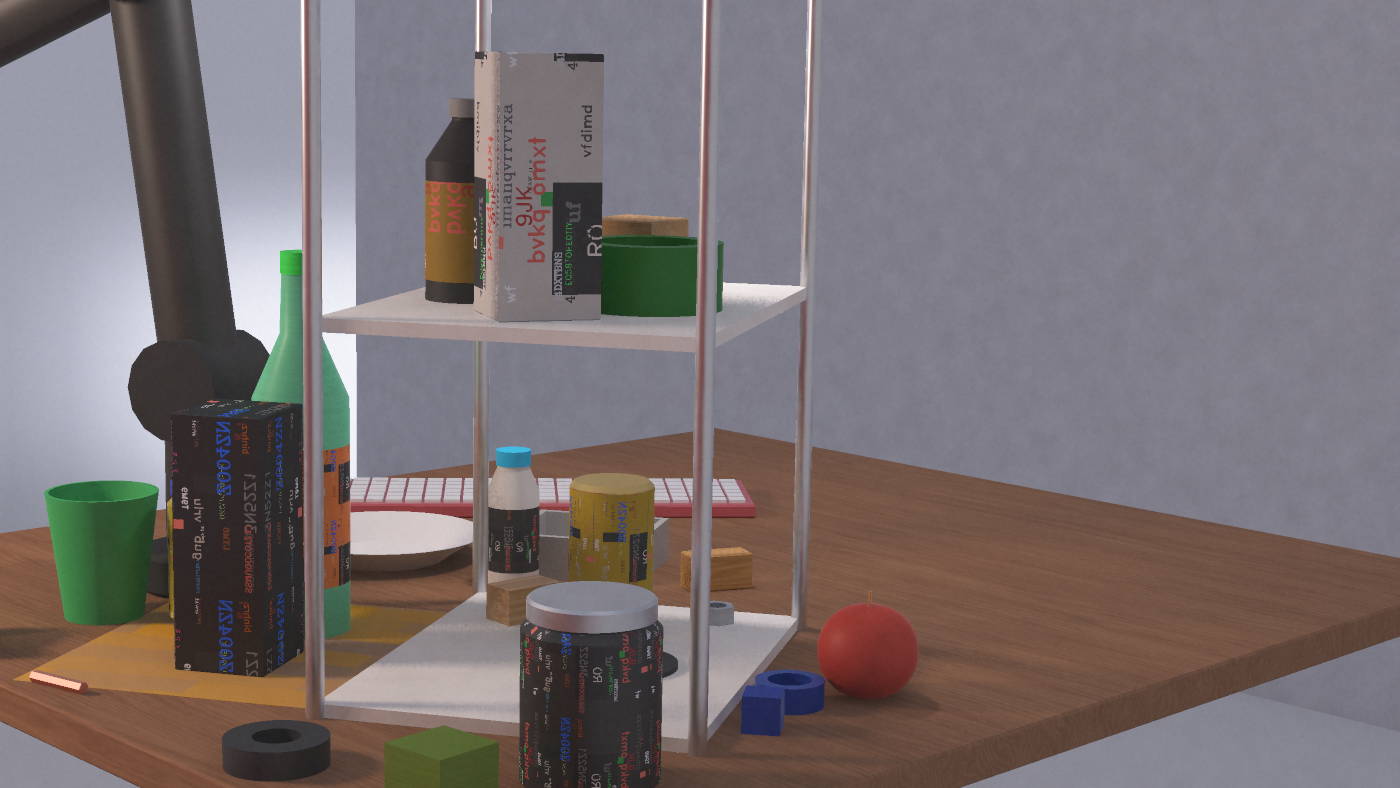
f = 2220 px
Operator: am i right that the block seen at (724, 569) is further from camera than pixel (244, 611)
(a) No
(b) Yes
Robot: b
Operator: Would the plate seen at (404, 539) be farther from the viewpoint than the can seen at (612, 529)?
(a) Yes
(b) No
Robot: a
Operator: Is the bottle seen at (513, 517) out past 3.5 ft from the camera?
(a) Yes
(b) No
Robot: a
